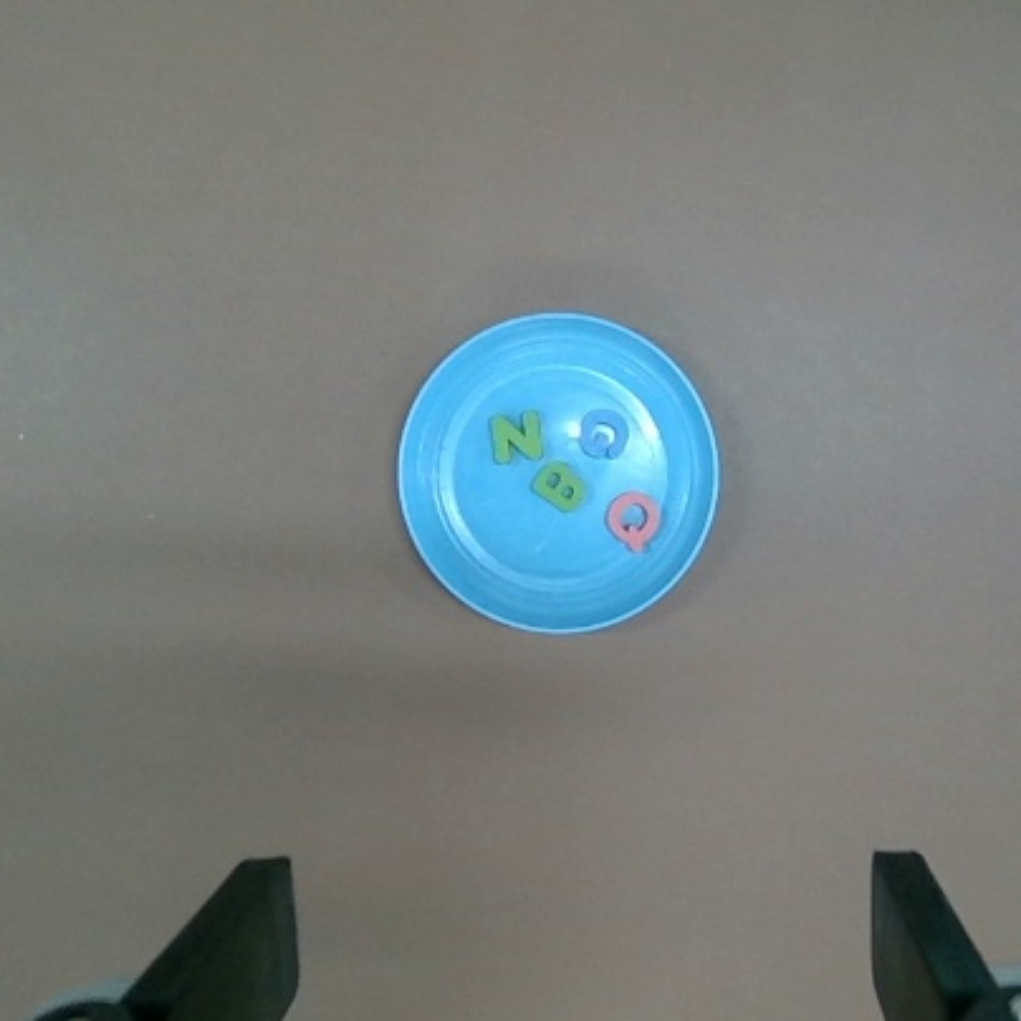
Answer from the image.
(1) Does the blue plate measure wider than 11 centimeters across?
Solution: Yep.
